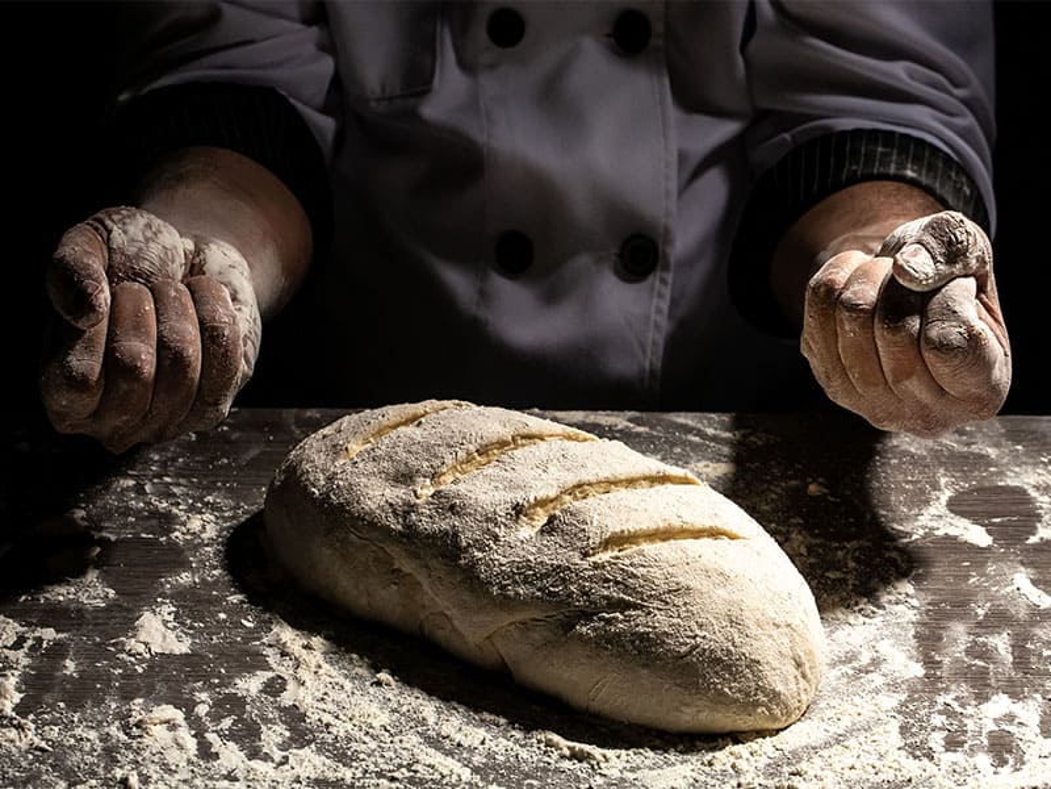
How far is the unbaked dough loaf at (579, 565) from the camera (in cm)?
76.3
